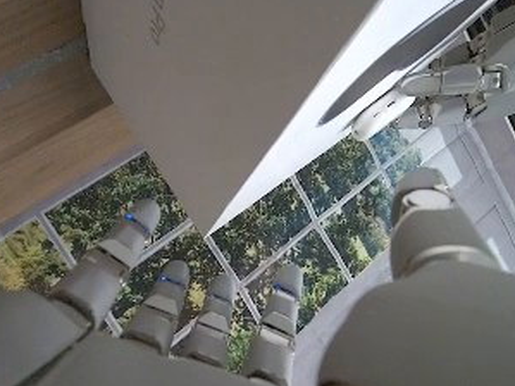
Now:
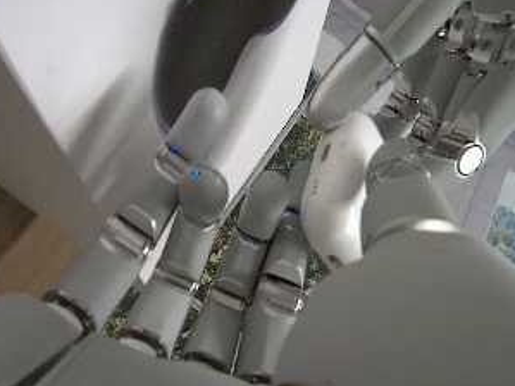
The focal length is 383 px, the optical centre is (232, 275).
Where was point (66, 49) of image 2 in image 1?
[336, 78]
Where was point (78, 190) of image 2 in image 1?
[256, 145]
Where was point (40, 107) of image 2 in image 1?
[304, 105]
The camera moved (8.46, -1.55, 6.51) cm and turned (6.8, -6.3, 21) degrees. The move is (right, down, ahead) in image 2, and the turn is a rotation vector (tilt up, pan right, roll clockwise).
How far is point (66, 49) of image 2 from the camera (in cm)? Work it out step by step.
In image 1: (336, 78)
Lens distortion: small, but non-square pixels can throw off triangulation
Estimated depth ≈ 11.1 cm
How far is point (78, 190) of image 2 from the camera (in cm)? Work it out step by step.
In image 1: (256, 145)
Lens distortion: small, but non-square pixels can throw off triangulation
Estimated depth ≈ 16.7 cm
